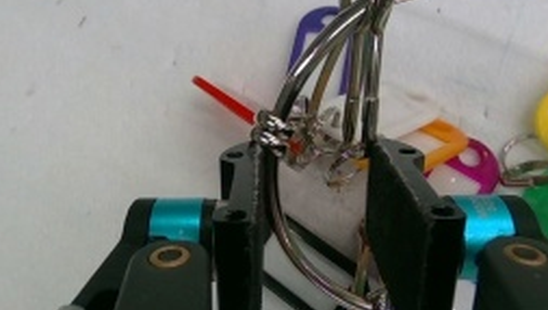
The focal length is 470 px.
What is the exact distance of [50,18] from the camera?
18.4cm

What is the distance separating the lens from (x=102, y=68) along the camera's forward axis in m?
0.175

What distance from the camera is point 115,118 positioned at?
169 mm

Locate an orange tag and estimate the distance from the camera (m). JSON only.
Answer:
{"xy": [438, 137], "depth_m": 0.152}

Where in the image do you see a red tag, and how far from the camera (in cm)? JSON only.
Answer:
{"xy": [222, 98], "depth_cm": 16.3}

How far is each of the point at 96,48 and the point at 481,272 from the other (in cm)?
15.7

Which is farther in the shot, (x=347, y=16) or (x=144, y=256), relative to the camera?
(x=347, y=16)

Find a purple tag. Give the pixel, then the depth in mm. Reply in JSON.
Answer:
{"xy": [308, 24], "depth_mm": 169}

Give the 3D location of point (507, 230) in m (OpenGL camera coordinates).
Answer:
(0.039, -0.013, -0.079)

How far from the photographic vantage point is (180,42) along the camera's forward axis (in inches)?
6.86

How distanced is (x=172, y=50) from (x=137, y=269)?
12.2cm

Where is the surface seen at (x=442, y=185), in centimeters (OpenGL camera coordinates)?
(5.4, -1.0, -15.0)

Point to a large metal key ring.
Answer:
[503, 66]

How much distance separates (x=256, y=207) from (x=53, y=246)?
10.7 cm

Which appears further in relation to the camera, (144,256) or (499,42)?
(499,42)

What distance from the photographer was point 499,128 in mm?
152

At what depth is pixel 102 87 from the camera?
173mm

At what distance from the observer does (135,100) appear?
170 millimetres

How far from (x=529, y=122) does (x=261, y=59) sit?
9.1 centimetres

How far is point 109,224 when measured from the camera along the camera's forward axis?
16.0 centimetres

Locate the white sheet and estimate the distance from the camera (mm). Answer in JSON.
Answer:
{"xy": [5, 66], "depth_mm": 181}
